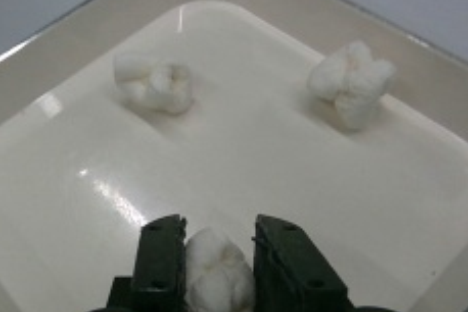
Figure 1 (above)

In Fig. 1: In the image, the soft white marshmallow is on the left.
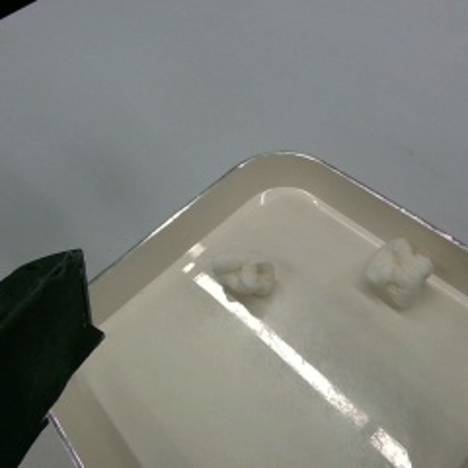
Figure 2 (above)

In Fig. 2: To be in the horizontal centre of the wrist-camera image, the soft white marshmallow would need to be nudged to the left.
